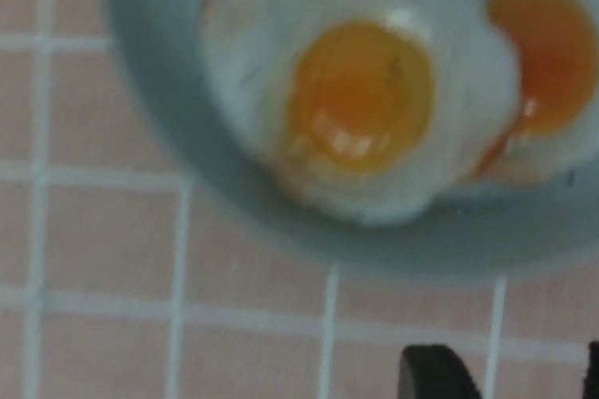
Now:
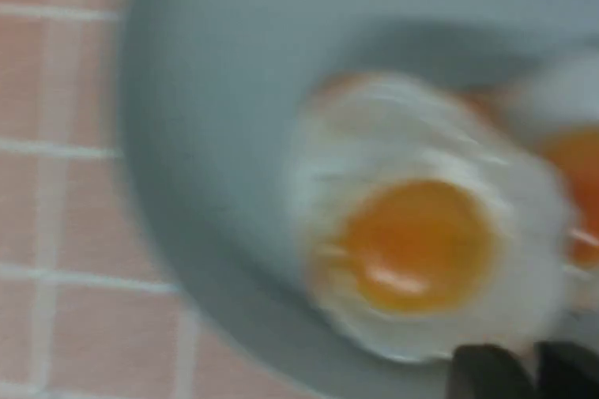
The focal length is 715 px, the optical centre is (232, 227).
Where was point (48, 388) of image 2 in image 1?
[44, 291]
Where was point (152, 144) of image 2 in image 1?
[145, 27]
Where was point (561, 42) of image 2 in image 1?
out of view
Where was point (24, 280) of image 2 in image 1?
[19, 179]
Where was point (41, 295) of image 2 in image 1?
[36, 194]
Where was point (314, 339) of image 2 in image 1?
[313, 223]
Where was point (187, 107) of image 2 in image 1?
out of view
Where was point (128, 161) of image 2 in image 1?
[120, 40]
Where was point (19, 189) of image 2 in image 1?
[13, 85]
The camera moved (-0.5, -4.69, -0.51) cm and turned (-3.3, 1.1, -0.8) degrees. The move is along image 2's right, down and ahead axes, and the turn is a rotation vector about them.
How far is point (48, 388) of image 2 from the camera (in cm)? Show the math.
Match in image 1: (44, 291)
Lens distortion: small
With the camera's turn undone = (44, 291) rotated by (3.3, -1.1, 0.8) degrees = (29, 247)
Shift in y = 247 − 388 = -141 px
Pixels from centre = 247 − 227 = 20 px
Depth = (focal length × move down − pixels from centre × move ahead) / shift = (715 × (-4.69) − 20 × (-0.51)) / (-141) = (-3353.35 − (-10.2)) / (-141) = -3343.15 / (-141) = 23.7 cm
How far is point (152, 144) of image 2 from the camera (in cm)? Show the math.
Match in image 1: (145, 27)
Lens distortion: small
With the camera's turn undone = (145, 27) rotated by (3.3, -1.1, 0.8) degrees = (132, -20)
Shift in y = -20 − 144 = -164 px
Pixels from centre = -20 − 227 = -247 px
Depth = (focal length × move down − pixels from centre × move ahead) / shift = (715 × (-4.69) − (-247) × (-0.51)) / (-164) = (-3353.35 − 125.97) / (-164) = -3479.32 / (-164) = 21.2 cm
